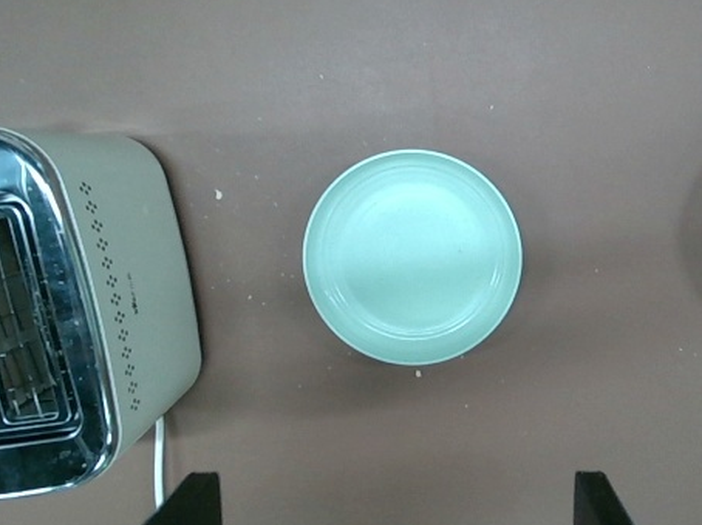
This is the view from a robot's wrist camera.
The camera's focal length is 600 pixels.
### The toaster near column 59, row 240, left of the hand or right of it?
Left

### wrist cam: the toaster near column 59, row 240 above or below the jaws' center line, how far
2.2 in up

### Going 5.6 in along the direction the fingers point: short of the toaster near column 59, row 240 still? Write 1 for yes and 0 for no.
1

